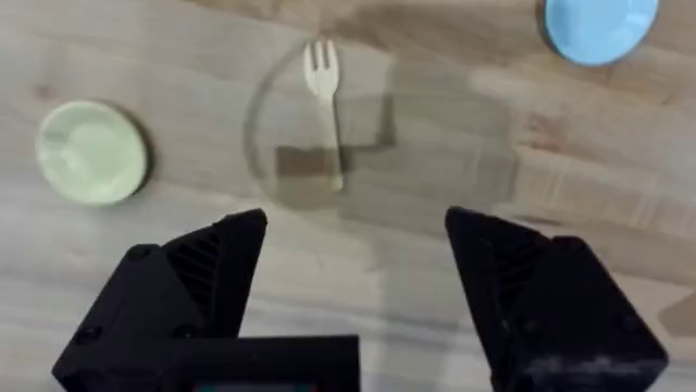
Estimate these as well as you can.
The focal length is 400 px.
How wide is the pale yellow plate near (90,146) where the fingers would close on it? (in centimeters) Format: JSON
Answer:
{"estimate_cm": 8.2}
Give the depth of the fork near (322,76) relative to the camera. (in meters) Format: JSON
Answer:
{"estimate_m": 0.296}
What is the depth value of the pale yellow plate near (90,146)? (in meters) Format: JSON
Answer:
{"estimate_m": 0.307}
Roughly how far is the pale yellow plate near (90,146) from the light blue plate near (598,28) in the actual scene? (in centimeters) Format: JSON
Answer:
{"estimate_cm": 39.2}
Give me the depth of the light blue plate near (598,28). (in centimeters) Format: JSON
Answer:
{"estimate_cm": 29.0}
